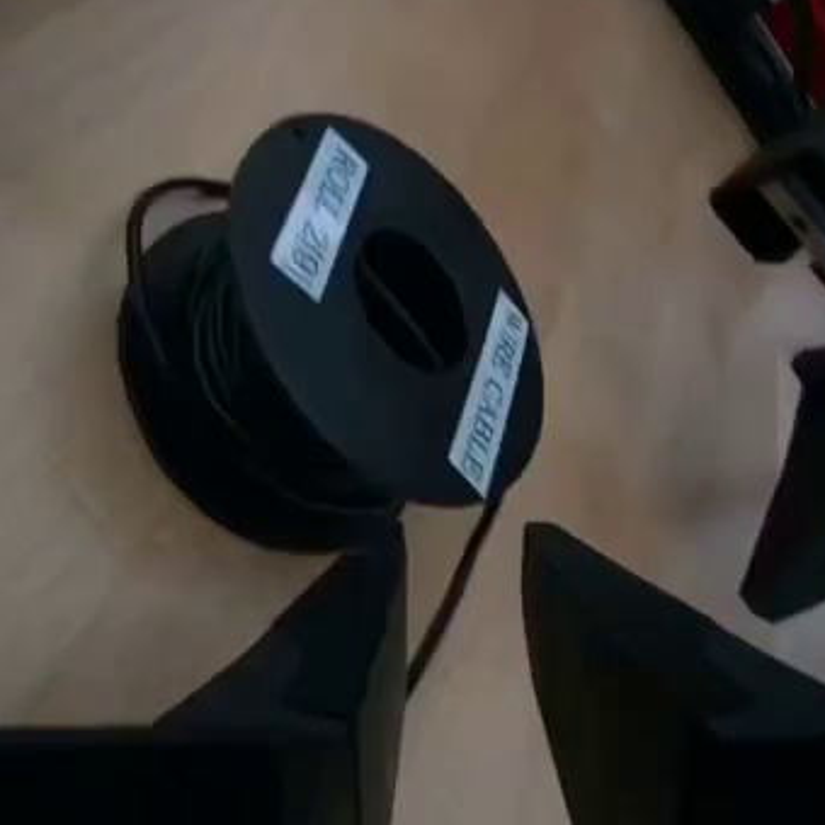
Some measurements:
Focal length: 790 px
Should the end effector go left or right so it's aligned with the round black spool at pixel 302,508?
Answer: left
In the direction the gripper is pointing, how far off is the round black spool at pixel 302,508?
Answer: about 1.0 cm
